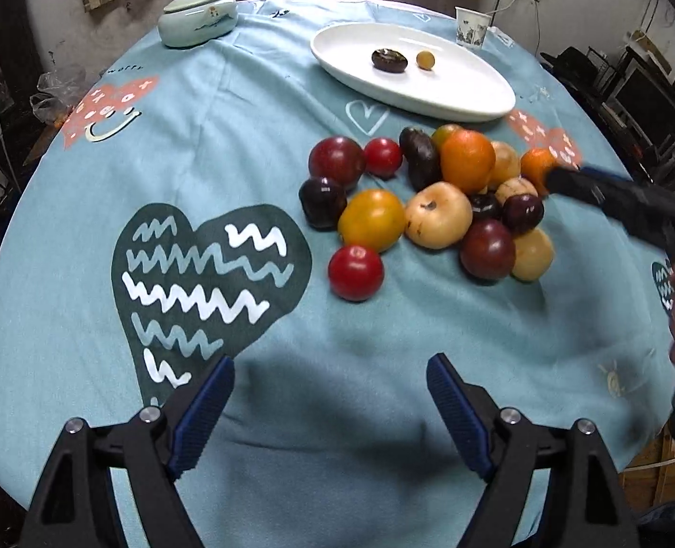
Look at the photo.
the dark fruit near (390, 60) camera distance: 0.27 m.
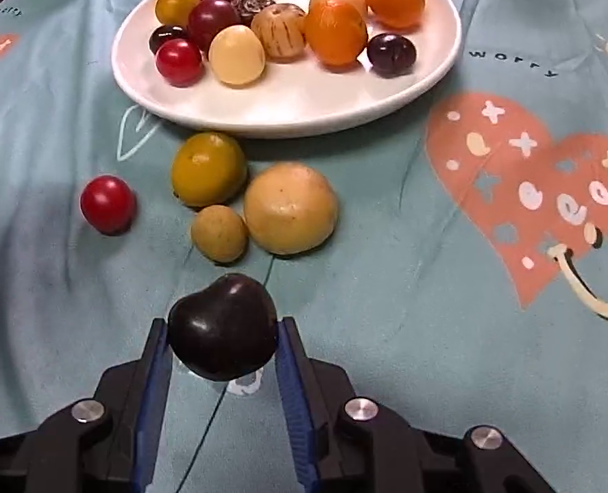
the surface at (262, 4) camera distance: 0.28 m.
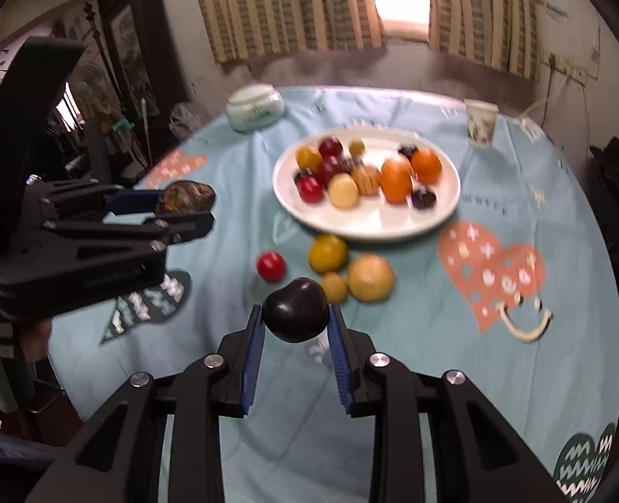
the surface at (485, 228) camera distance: 0.27 m.
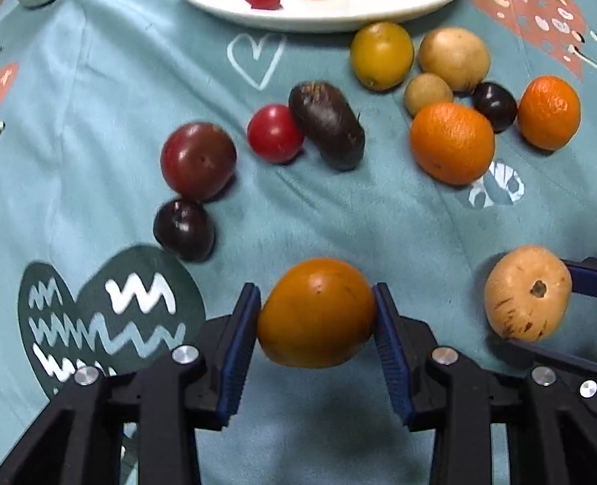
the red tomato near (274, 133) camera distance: 0.16 m.
